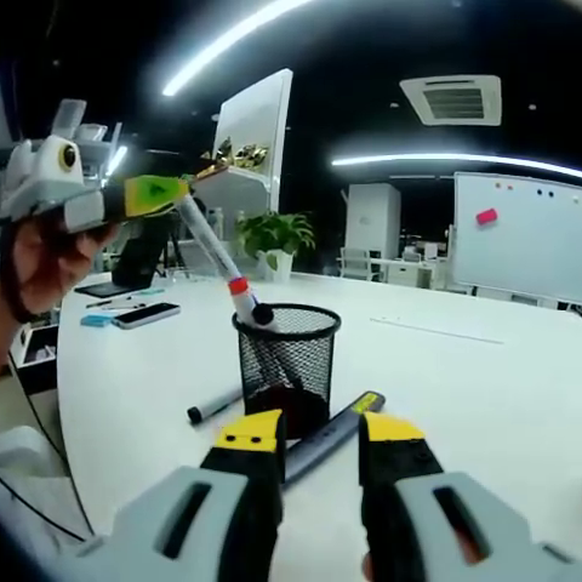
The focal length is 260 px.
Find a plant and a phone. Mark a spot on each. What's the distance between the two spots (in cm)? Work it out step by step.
Plant: pixel (272, 230), depth ≈ 97.8 cm
Phone: pixel (142, 315), depth ≈ 42.9 cm
Difference across the image ≈ 33.6 cm
Depth difference = 97.8 − 42.9 = 54.9 cm
Distance = √(difference across the image² + depth difference²) = √(33.6² + 54.9²) = 64.4 cm
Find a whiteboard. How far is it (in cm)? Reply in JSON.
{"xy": [541, 249], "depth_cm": 90.0}
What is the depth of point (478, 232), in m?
1.10
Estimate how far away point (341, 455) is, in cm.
16.9
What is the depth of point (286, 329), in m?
0.24
